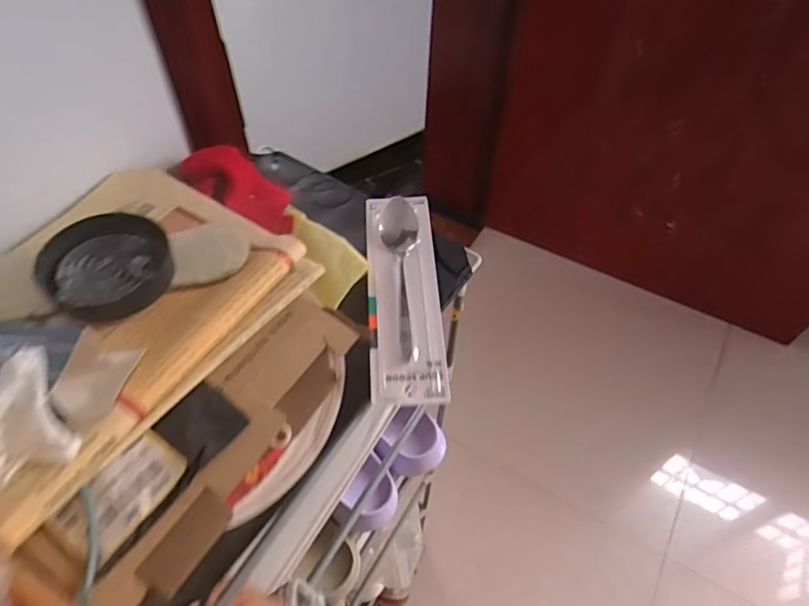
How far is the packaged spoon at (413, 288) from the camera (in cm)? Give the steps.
Edge pixels: (403, 197), (410, 406)
Physical size parallel to the image plane ~ 19.3 cm
Size in the image = sqrt((410 - 403)**2 + (406 - 197)**2) = 209 px
Focal length ~ 540 px
Distance from the camera = focal length * physical size / size in the image = 540 * 19.3 / 209 = 49.9 cm
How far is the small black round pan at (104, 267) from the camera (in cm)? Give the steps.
Edge pixels: (33, 267), (174, 267)
Physical size parallel to the image plane ~ 11.0 cm
Size in the image = 174 - 33 = 141 px
Distance from the camera = focal length * physical size / size in the image = 540 * 11.0 / 141 = 42.1 cm
